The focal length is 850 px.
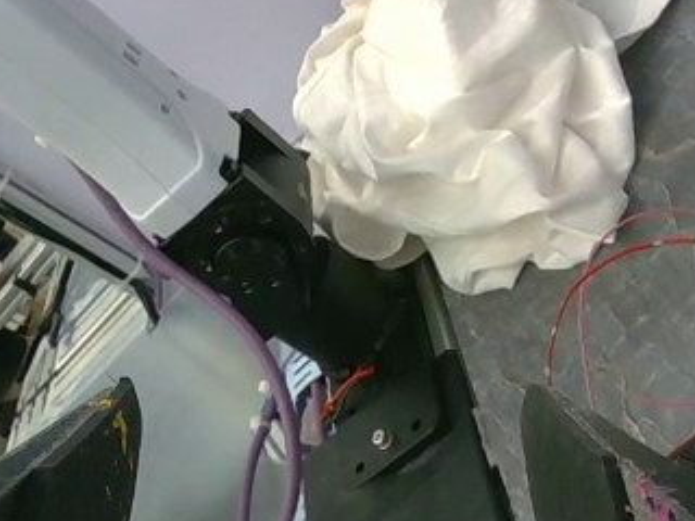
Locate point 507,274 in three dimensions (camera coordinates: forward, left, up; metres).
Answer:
(0.436, -0.082, -0.007)

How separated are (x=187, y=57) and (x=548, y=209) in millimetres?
431

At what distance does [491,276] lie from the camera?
17.37 inches

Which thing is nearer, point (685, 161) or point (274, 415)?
point (685, 161)

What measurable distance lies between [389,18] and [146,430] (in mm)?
402

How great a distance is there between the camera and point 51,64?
1.147ft

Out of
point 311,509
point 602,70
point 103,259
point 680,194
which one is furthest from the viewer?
point 103,259

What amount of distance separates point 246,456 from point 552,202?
0.912ft

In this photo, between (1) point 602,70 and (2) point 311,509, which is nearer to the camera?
(1) point 602,70

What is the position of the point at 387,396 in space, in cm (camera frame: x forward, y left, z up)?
(45.2, -2.1, -7.3)

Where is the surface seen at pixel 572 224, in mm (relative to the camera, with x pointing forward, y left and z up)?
(388, -102, 16)

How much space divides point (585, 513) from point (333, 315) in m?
0.349

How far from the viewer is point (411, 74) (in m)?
0.443

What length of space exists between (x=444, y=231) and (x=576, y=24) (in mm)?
126

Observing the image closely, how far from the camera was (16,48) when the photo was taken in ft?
1.125

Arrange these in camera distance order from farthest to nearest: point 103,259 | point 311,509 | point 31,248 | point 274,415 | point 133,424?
point 31,248 → point 103,259 → point 274,415 → point 311,509 → point 133,424

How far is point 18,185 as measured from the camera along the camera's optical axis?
0.763 m

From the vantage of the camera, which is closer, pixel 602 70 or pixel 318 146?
pixel 602 70

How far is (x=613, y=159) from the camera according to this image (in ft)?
1.359

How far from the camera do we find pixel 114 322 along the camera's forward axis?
2.934ft

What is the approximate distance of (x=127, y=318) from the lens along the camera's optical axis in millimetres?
865

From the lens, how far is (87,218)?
0.798m

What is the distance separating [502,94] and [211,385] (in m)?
0.335
